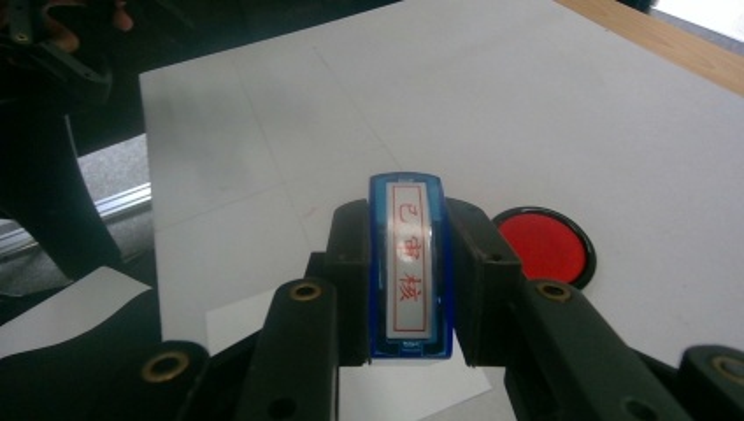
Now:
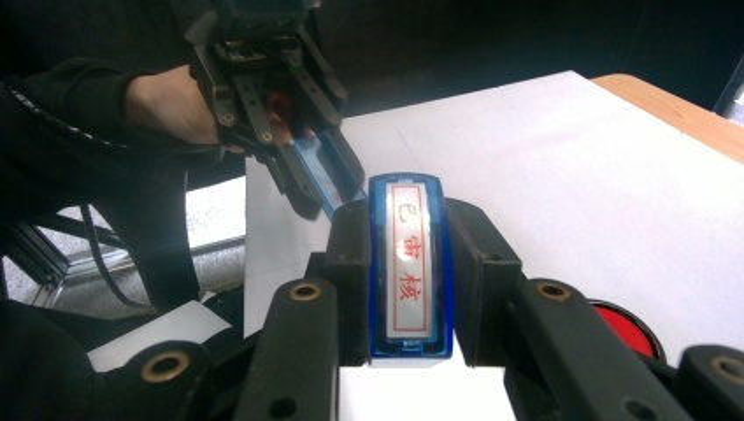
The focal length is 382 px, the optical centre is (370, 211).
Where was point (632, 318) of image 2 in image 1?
[566, 221]
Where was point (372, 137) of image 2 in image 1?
[291, 61]
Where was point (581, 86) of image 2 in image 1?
out of view
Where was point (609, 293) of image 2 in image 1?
[543, 200]
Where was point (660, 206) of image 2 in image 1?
[589, 106]
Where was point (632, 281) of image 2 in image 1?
[565, 185]
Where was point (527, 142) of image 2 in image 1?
[456, 53]
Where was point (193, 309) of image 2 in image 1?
[108, 276]
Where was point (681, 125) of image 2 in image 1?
[607, 23]
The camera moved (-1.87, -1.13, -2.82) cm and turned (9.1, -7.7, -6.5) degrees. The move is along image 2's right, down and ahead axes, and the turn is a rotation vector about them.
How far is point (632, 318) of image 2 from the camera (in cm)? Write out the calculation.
Match in image 1: (566, 221)
Lens distortion: small
With the camera's turn undone = (566, 221) rotated by (-9.1, 7.7, 6.5) degrees = (635, 314)
Shift in y = 314 - 318 = -4 px, too small to triangulate
Depth by eye ~ 25.5 cm
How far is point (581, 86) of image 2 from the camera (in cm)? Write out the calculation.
Match in image 1: out of view, so can't triangulate
Depth by eye ~ 52.7 cm
